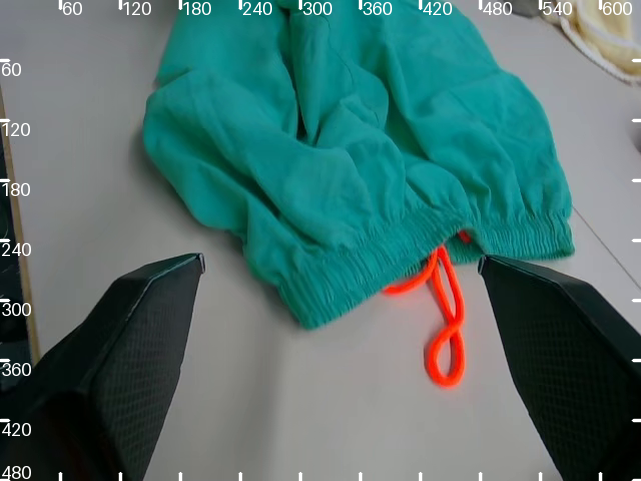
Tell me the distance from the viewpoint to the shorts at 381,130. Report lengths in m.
About 0.232 metres.

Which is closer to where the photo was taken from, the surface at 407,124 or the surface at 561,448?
The surface at 561,448.

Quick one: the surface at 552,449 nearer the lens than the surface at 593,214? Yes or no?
Yes.

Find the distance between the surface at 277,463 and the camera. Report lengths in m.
About 0.145 metres.

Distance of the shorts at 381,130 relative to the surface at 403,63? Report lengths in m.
About 0.097 metres.

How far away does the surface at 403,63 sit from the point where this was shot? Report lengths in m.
About 0.296 metres.

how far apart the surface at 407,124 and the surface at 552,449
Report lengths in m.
About 0.228 metres.

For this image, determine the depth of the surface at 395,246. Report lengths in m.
About 0.199 metres.

